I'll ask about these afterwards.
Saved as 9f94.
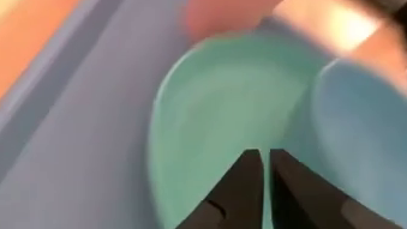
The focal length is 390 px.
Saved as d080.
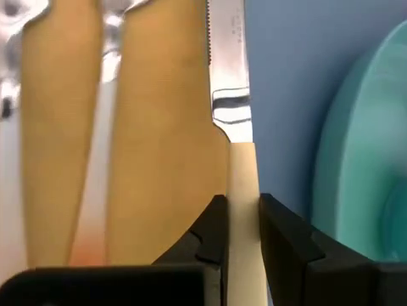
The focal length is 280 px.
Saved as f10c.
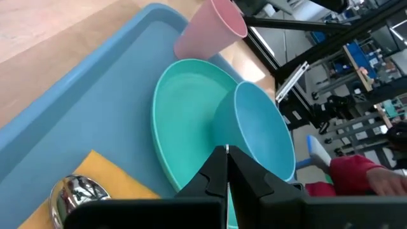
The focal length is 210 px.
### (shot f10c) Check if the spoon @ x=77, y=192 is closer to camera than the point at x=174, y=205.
no

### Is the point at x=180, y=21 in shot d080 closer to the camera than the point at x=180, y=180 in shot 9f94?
yes

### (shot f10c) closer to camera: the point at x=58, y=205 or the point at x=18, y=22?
point at x=58, y=205

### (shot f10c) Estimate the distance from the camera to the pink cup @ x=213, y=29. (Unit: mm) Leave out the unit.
283

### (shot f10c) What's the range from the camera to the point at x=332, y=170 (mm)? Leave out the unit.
809

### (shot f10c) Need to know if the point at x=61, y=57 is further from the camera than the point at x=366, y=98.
no

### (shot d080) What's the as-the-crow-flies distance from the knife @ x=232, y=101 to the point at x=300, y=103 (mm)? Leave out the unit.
76

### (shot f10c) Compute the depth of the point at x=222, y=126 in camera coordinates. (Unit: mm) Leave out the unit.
263

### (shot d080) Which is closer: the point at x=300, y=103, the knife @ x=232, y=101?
knife @ x=232, y=101

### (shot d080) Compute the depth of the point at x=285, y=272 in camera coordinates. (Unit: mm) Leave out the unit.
71

